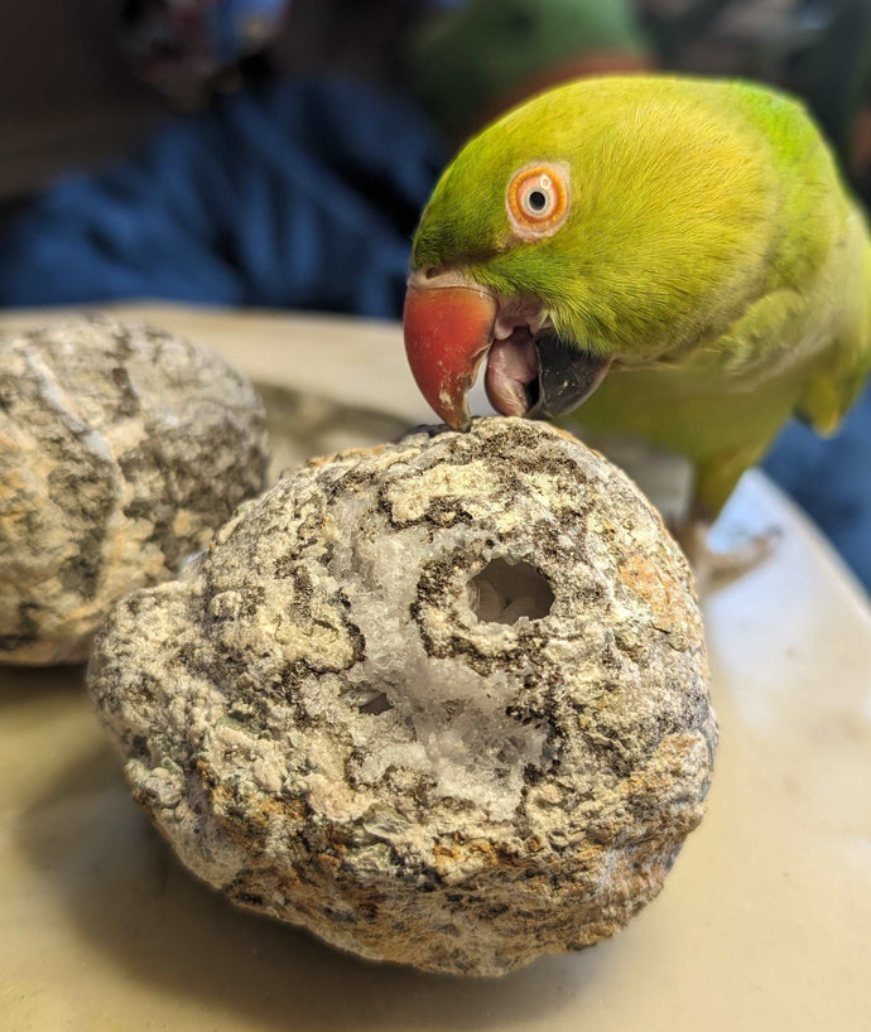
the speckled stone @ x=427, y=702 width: 3 inches
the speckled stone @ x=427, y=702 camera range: 7 inches
